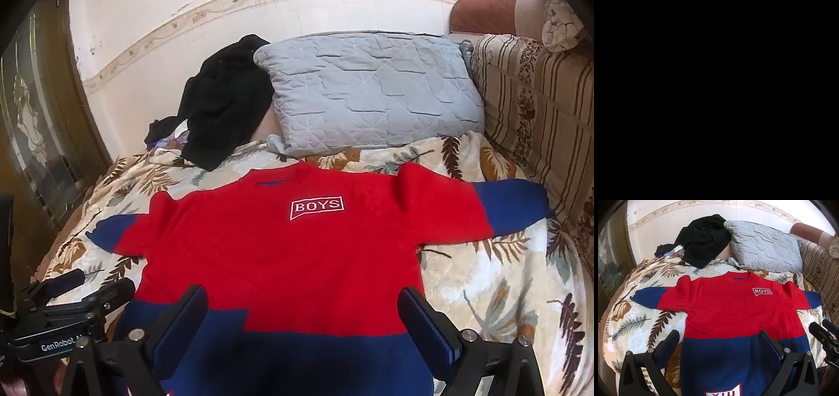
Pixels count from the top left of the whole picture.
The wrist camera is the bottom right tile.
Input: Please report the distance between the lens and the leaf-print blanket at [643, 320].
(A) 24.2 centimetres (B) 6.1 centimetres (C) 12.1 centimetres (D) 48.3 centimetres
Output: (A)
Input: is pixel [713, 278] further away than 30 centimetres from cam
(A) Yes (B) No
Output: (A)
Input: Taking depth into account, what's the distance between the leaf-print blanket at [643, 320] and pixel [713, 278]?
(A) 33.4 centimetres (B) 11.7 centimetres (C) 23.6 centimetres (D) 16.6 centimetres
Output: (A)
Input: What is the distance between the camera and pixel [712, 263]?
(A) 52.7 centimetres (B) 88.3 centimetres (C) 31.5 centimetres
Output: (A)
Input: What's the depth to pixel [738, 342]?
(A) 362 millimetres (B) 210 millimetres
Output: (B)
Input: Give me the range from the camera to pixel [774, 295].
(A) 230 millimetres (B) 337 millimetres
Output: (B)
